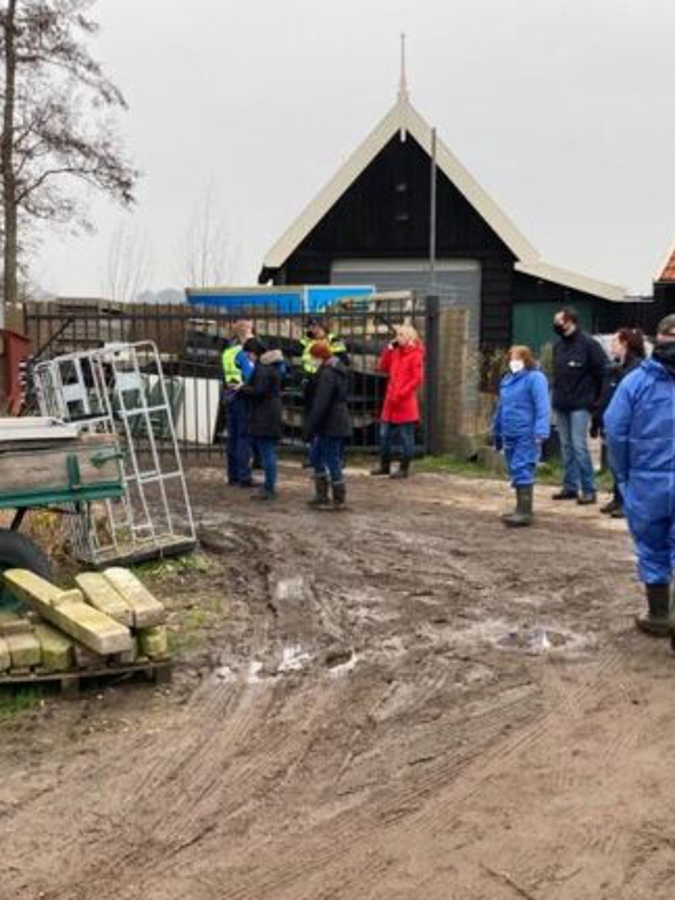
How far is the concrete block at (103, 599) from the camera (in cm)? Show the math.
Edges: (82, 572), (127, 626)
Real size ≈ 38.3 cm
Size in the image = √((127 − 82)² + (626 − 572)²) = 70 px
Focal length ≈ 1170 px
Depth = focal length × real size ÷ size in the image = 1170 × 38.3 ÷ 70 = 640.2 cm
